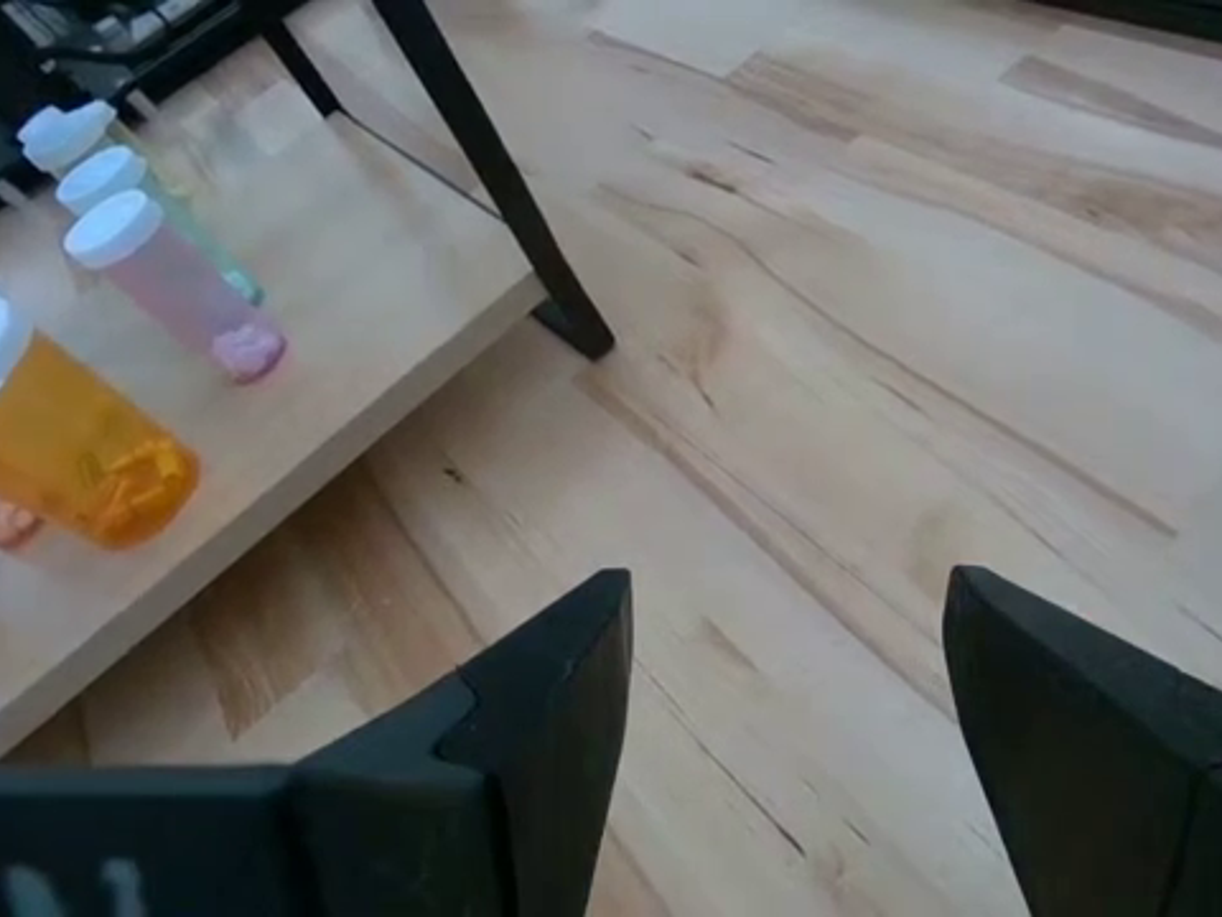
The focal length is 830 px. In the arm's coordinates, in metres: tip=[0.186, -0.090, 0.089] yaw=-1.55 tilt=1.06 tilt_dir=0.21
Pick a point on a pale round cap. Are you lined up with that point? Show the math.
Pale round cap: pixel (108, 174)
Where the gripper would land if lowered vertically: (903, 812)
Offset right in the image ≈ -0.204 m
Offset up in the image ≈ 0.177 m
Image right, in the arm's axes = (cos(yaw), sin(yaw)) = (cos(-1.55), sin(-1.55)) = (0.021, -1.000)
Image up, in the arm's axes = (-sin(yaw), cos(yaw)) = (1.000, 0.021)
Move = offset right · image right + offset up · image up = -0.204 · (0.021, -1.000) + 0.177 · (1.000, 0.021) = (0.173, 0.208) m
Target = tip + move = (0.186, -0.090) + (0.173, 0.208) = (0.359, 0.118) m
Distance to move = √(0.173² + 0.208²) = 0.271 m
Lined up (within 0.02 m)? 0.271 ≥ 0.02, so no
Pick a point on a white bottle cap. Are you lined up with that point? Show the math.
White bottle cap: pixel (120, 225)
Where the gripper would land if lowered vertically: (903, 812)
Offset right in the image ≈ -0.184 m
Offset up in the image ≈ 0.146 m
Image right, in the arm's axes = (cos(yaw), sin(yaw)) = (cos(-1.55), sin(-1.55)) = (0.021, -1.000)
Image up, in the arm's axes = (-sin(yaw), cos(yaw)) = (1.000, 0.021)
Move = offset right · image right + offset up · image up = -0.184 · (0.021, -1.000) + 0.146 · (1.000, 0.021) = (0.142, 0.187) m
Target = tip + move = (0.186, -0.090) + (0.142, 0.187) = (0.328, 0.097) m
Distance to move = √(0.142² + 0.187²) = 0.235 m
Lined up (within 0.02 m)? 0.235 ≥ 0.02, so no
